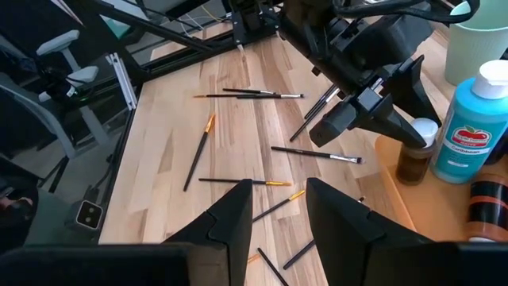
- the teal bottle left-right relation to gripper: right
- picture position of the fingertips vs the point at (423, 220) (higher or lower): higher
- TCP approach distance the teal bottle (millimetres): 136
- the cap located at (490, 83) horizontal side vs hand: right
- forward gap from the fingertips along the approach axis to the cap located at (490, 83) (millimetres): 123
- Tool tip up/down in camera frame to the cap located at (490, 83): up
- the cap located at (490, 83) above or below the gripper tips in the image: above
